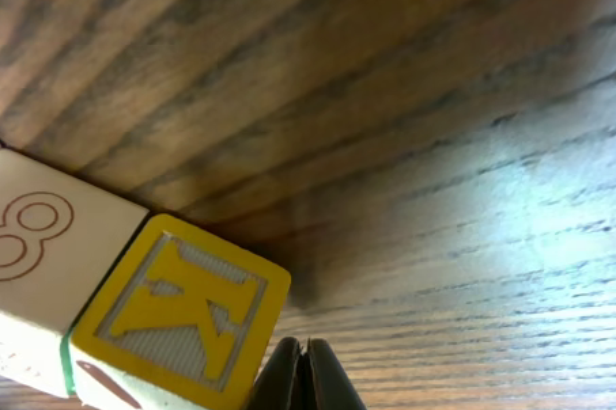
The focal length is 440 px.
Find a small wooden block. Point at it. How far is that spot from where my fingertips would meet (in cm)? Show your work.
Where the fingertips would meet: at (299, 362), depth ≈ 9.5 cm
Small wooden block: at (176, 323), depth ≈ 7.4 cm
Forward = object depth − fingertip depth = 7.4 − 9.5 = -2.1 cm
Right of the fingertips ≈ -2.1 cm
Down from the fingertips ≈ -1.4 cm
Total distance = √(forward² + right² + down²) = √((-2.1)² + (-2.1)² + (-1.4)²) = 3.3 cm
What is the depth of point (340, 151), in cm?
6.9
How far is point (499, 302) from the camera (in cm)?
8.5
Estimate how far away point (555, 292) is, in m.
0.080
